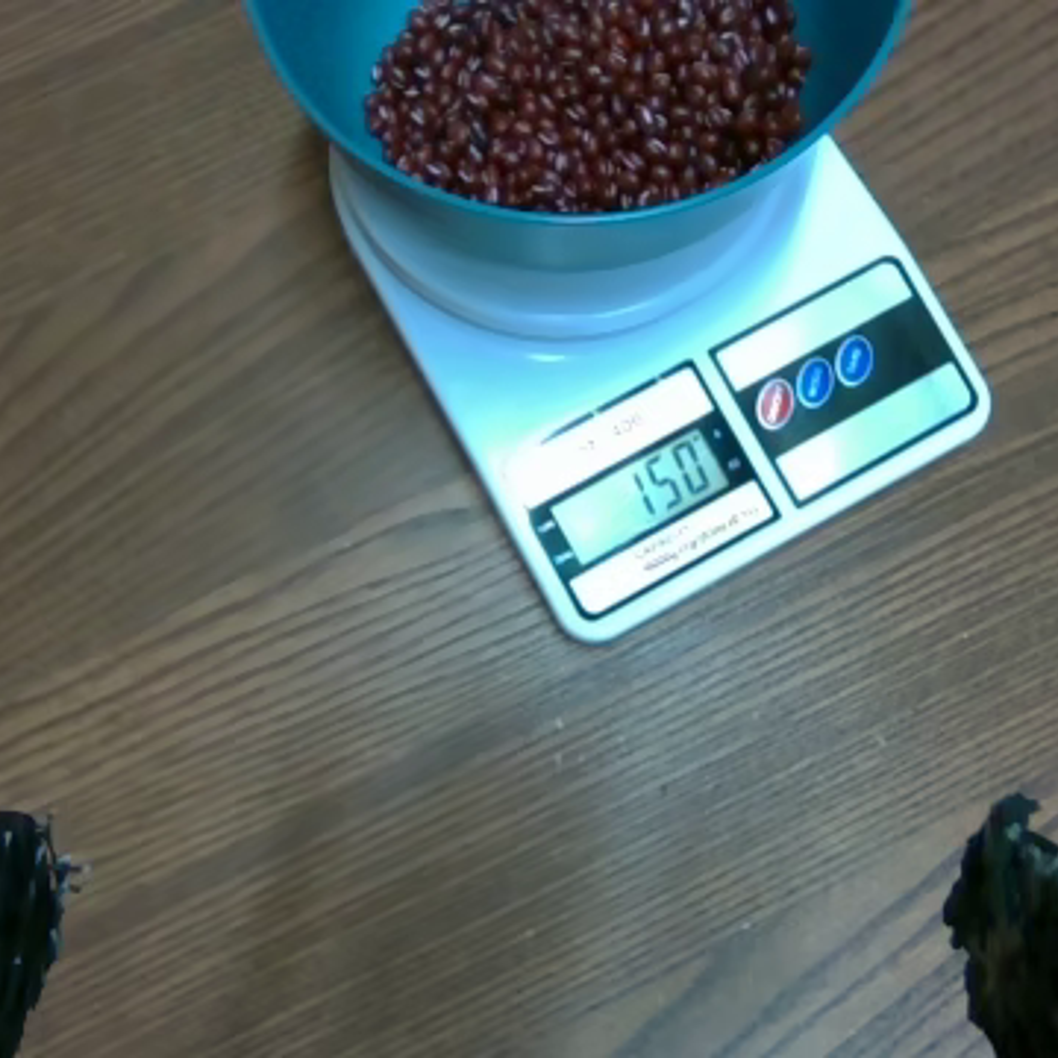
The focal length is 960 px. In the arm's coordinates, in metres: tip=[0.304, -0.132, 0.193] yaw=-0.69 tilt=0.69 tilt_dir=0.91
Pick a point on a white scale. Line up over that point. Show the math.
White scale: pixel (689, 395)
Spot straight below the gripper: (533, 792)
Offset right in the image ≈ 0.048 m
Offset up in the image ≈ 0.118 m
Image right, in the arm's axes = (cos(yaw), sin(yaw)) = (cos(-0.69), sin(-0.69)) = (0.771, -0.637)
Image up, in the arm's axes = (-sin(yaw), cos(yaw)) = (0.637, 0.771)
Move = offset right × image right + offset up × image up = 0.048 × (0.771, -0.637) + 0.118 × (0.637, 0.771) = (0.112, 0.060) m
Goal = tip + move = (0.304, -0.132) + (0.112, 0.060) = (0.416, -0.072) m
Length of the move = √(0.112² + 0.060²) = 0.127 m
Already lined up (within 0.02 m)? 0.127 ≥ 0.02, so no
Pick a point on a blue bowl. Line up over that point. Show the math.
Blue bowl: pixel (318, 60)
Spot straight below the gripper: (533, 792)
Offset right in the image ≈ -0.058 m
Offset up in the image ≈ 0.195 m
Image right, in the arm's axes = (cos(yaw), sin(yaw)) = (cos(-0.69), sin(-0.69)) = (0.771, -0.637)
Image up, in the arm's axes = (-sin(yaw), cos(yaw)) = (0.637, 0.771)
Move = offset right × image right + offset up × image up = -0.058 × (0.771, -0.637) + 0.195 × (0.637, 0.771) = (0.079, 0.187) m
Goal = tip + move = (0.304, -0.132) + (0.079, 0.187) = (0.383, 0.055) m
Length of the move = √(0.079² + 0.187²) = 0.203 m
Already lined up (within 0.02 m)? 0.203 ≥ 0.02, so no
